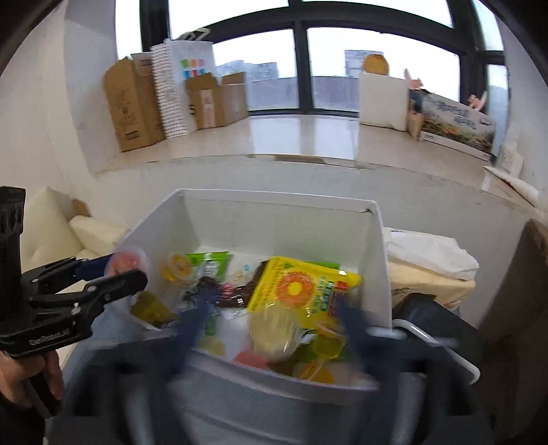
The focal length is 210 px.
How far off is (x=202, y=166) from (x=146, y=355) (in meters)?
0.41

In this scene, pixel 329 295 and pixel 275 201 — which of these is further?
pixel 275 201

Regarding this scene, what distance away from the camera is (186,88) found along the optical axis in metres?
0.57

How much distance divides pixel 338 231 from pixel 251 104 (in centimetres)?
81.8

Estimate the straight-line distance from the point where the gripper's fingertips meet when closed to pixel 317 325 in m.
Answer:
0.11

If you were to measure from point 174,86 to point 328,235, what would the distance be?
28.15 inches

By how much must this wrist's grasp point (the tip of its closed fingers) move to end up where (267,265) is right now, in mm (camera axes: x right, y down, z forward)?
(-5, 4, 169)

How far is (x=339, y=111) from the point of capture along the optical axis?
0.71 metres

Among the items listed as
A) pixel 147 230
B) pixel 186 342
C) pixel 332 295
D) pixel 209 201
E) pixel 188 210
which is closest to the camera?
pixel 186 342

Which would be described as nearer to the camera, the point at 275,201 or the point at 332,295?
the point at 332,295

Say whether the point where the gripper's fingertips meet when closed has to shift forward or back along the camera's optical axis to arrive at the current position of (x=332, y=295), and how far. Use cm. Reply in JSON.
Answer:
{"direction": "forward", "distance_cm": 10.2}

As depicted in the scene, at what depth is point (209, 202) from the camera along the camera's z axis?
304mm

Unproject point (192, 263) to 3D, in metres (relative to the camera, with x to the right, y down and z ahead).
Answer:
(-0.123, 0.043, 0.317)

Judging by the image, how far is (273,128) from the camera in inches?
20.97

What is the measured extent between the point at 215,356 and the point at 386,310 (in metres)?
0.12

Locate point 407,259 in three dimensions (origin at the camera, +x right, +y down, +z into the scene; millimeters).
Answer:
(138, 23, 178)

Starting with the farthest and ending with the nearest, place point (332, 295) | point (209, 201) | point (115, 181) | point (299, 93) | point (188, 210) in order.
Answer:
point (299, 93) → point (115, 181) → point (188, 210) → point (209, 201) → point (332, 295)

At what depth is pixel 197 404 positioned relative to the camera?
17.0 cm

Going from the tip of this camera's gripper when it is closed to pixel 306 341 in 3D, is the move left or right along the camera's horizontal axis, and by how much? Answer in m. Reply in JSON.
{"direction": "right", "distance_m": 0.036}

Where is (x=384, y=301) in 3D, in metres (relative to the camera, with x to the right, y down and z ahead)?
(0.085, 0.048, 0.136)

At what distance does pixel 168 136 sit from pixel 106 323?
0.69 m

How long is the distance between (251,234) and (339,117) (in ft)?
2.10

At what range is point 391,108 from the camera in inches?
18.95

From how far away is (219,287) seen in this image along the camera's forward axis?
27.1cm

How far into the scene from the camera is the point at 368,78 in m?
0.45

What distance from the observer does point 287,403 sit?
0.17 m
